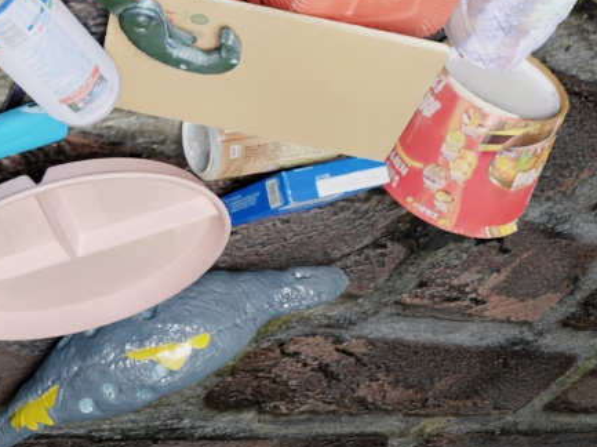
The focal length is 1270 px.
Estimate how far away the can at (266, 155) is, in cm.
93.0
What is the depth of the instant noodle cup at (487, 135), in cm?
98.5
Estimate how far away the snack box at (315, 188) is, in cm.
97.9
